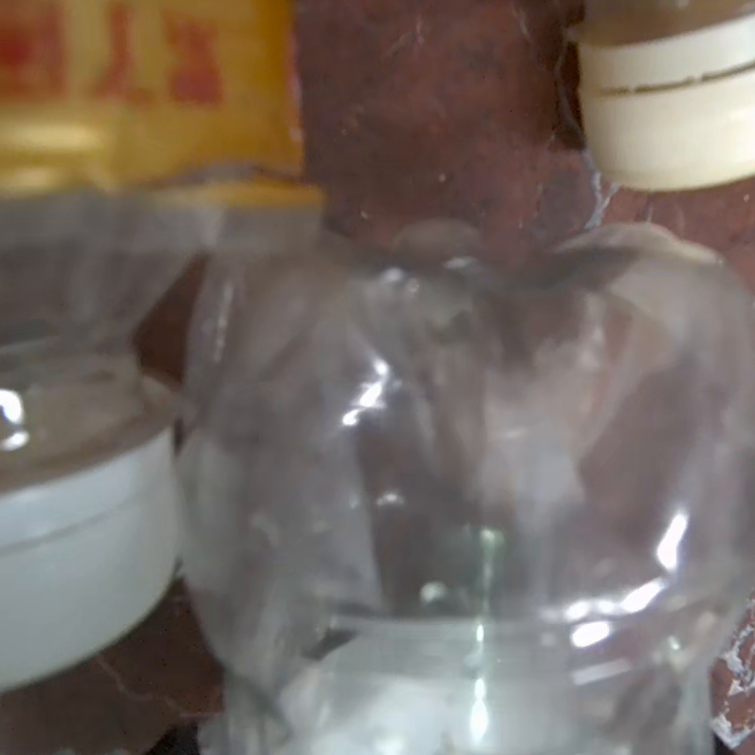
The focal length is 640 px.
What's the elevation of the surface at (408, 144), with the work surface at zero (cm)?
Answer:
0.0 cm
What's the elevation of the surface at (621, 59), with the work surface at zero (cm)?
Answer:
2.2 cm
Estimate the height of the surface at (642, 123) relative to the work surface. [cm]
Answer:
2.4 cm
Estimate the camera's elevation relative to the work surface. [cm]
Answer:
9.5 cm
